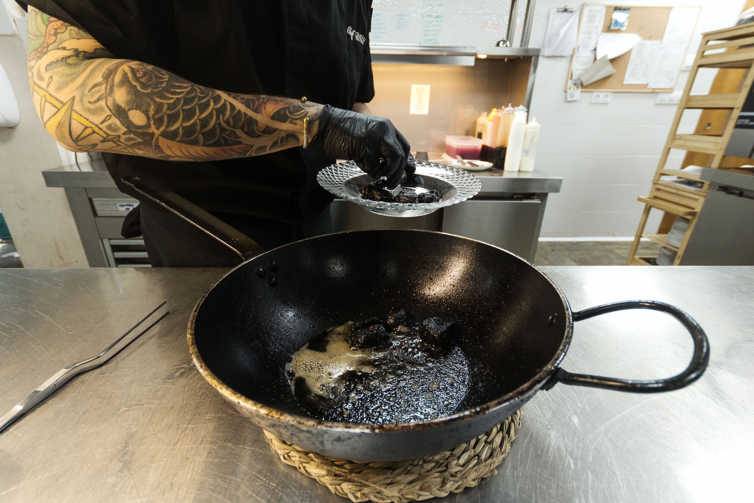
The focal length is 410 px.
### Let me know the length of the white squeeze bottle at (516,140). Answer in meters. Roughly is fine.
0.20m

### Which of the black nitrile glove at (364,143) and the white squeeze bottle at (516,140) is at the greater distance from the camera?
the white squeeze bottle

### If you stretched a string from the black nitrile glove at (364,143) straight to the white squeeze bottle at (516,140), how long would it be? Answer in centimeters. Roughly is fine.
85cm

